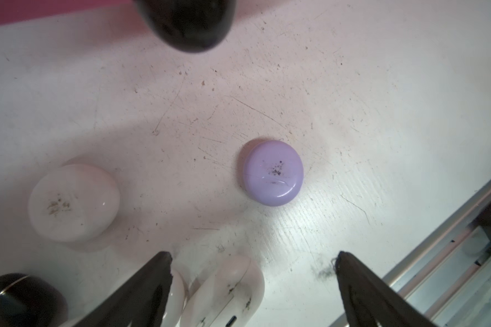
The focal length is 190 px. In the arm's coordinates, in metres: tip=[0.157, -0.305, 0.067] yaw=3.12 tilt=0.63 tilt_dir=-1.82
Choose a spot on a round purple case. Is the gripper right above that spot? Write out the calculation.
Round purple case: pixel (273, 169)
Where the gripper would land: (241, 235)
Gap right in the picture: about 0.021 m
Gap up in the picture: about 0.048 m
Picture right, in the arm's axes = (cos(yaw), sin(yaw)) = (cos(3.12), sin(3.12)) = (-1.000, 0.022)
Picture up, in the arm's axes = (-sin(yaw), cos(yaw)) = (-0.022, -1.000)
Move = gap right * picture right + gap up * picture up = 0.021 * (-1.000, 0.022) + 0.048 * (-0.022, -1.000) = (-0.022, -0.048) m
New position = tip + move = (0.157, -0.305) + (-0.022, -0.048) = (0.135, -0.353) m
Distance to move = sqrt((-0.022)^2 + (-0.048)^2) = 0.053 m
Lined up (within 0.02 m)? 0.053 >= 0.02, so no
